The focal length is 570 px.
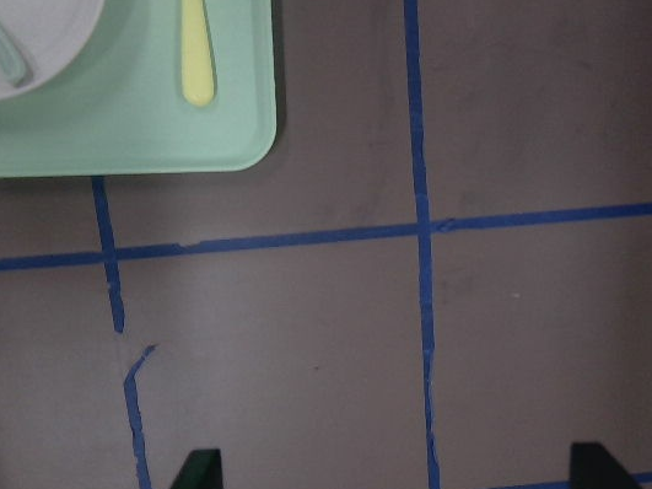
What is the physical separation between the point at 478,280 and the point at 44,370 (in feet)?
1.131

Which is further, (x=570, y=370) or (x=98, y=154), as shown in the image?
(x=570, y=370)

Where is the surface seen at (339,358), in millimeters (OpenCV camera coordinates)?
(11, 90, 450)

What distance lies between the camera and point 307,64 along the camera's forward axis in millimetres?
417

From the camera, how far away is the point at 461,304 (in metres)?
0.444

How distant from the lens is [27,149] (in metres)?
0.423

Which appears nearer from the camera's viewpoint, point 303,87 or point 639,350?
point 303,87

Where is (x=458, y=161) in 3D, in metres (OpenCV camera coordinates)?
(0.100, -0.063, 0.427)

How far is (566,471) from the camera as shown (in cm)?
46.5

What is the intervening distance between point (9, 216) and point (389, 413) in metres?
0.328

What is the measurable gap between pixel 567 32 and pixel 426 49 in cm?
10.5

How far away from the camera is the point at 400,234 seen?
435 mm

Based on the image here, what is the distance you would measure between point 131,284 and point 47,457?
160mm

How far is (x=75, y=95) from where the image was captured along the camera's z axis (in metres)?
0.417

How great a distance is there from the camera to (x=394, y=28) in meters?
0.413

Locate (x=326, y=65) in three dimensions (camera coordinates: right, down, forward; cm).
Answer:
(0.0, -13.0, 41.7)

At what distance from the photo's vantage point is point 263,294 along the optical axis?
1.450 ft

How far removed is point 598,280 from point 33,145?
439mm

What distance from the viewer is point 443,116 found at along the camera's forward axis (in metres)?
0.422

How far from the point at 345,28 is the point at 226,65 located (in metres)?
0.090

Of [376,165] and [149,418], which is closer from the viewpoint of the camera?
[376,165]
